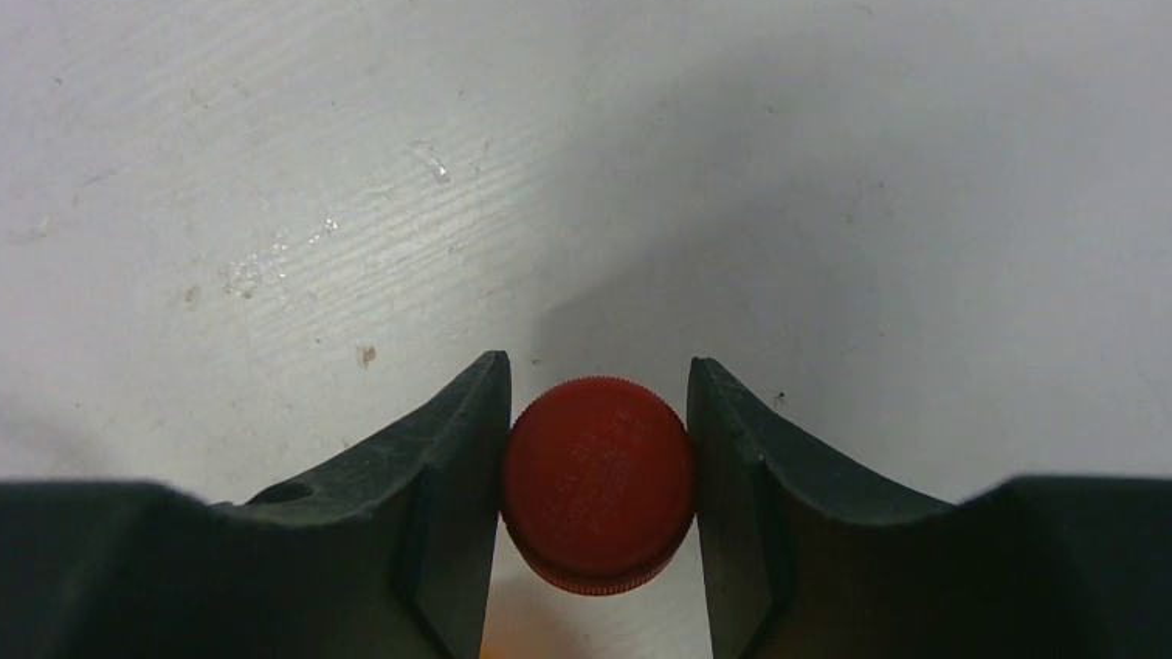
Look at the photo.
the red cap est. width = 3 cm
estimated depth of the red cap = 12 cm
